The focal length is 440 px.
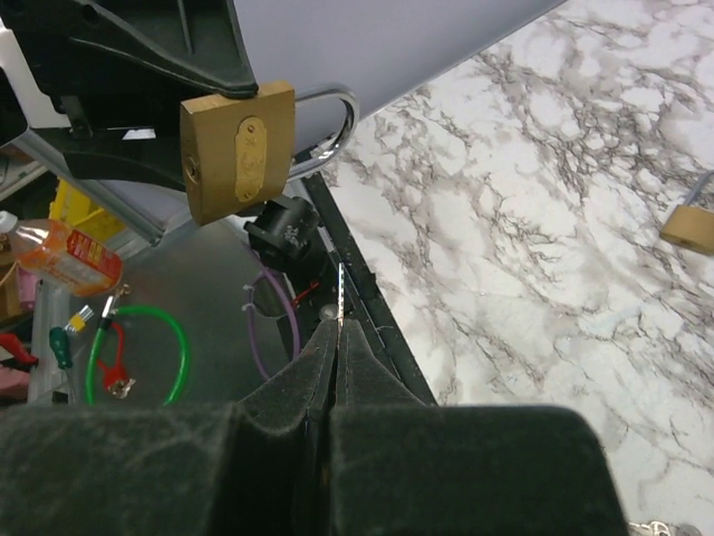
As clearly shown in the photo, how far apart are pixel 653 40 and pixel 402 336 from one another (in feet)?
1.92

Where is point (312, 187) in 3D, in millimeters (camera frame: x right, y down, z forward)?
(-81, -143, 753)

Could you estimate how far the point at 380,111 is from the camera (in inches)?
30.88

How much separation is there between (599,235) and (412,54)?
46.9cm

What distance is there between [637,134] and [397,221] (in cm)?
34.5

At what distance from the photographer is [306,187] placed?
75.9cm

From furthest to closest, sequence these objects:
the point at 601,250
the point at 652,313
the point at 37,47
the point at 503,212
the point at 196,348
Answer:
the point at 196,348 → the point at 503,212 → the point at 601,250 → the point at 652,313 → the point at 37,47

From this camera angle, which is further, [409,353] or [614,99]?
[614,99]

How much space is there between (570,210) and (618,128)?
0.485ft

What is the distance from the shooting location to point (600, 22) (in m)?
0.70

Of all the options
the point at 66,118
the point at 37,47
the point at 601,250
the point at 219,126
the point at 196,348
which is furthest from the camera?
the point at 196,348

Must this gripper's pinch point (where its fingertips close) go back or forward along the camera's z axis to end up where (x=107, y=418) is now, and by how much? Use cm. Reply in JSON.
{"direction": "back", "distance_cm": 11.6}

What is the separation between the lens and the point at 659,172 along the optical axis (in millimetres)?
549

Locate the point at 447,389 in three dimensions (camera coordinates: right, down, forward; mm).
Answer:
(103, 139, 513)

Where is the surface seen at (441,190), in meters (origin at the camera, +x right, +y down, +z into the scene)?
(0.121, -0.119, 0.654)

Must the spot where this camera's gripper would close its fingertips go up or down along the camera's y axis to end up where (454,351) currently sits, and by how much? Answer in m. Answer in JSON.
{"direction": "down", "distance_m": 0.078}

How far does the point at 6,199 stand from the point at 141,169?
239.6 cm

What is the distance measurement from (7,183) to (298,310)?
2.09 m

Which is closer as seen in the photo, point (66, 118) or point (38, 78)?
point (38, 78)

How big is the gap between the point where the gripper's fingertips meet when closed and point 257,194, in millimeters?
102

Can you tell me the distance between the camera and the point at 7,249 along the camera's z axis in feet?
6.20

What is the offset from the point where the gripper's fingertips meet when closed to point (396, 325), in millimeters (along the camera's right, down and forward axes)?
(54, 53, 428)

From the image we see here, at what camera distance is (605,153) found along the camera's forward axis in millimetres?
588

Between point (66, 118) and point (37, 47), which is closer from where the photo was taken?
point (37, 47)

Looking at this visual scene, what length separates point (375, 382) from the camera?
0.09m

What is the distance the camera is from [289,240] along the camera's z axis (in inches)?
21.11

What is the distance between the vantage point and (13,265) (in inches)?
72.15
